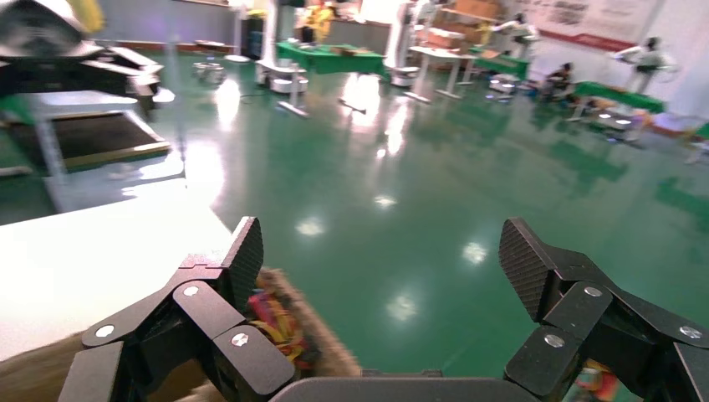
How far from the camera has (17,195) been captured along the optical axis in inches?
77.34

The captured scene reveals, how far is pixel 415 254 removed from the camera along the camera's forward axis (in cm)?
218.8

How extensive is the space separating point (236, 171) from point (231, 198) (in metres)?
0.382

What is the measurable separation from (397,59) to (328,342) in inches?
246.00

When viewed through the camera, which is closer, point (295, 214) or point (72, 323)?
point (72, 323)

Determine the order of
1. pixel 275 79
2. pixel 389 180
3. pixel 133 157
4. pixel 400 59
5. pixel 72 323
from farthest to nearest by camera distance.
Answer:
pixel 400 59 → pixel 275 79 → pixel 389 180 → pixel 133 157 → pixel 72 323

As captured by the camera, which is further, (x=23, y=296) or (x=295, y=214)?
(x=295, y=214)

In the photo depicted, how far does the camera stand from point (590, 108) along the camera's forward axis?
6222 millimetres

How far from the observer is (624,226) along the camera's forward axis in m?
2.990

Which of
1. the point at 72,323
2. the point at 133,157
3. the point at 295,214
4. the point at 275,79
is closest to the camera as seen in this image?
the point at 72,323

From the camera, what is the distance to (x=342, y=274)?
193.7 centimetres

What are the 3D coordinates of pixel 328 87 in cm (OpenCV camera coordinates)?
(-41.0, -166.1, 514.1)

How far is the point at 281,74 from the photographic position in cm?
450.7

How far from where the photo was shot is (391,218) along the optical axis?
2.484 metres

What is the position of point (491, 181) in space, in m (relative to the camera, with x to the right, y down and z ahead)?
(1.200, -0.216, 3.263)

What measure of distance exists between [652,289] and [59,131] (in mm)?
3511

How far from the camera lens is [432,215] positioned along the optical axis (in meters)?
2.594

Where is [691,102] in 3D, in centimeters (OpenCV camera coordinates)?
(508.8, -156.2, 549.8)

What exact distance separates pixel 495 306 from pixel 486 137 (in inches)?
110.36

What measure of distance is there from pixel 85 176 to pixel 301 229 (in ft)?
3.608

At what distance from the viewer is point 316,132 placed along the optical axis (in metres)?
3.613

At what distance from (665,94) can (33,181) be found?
7.788 metres
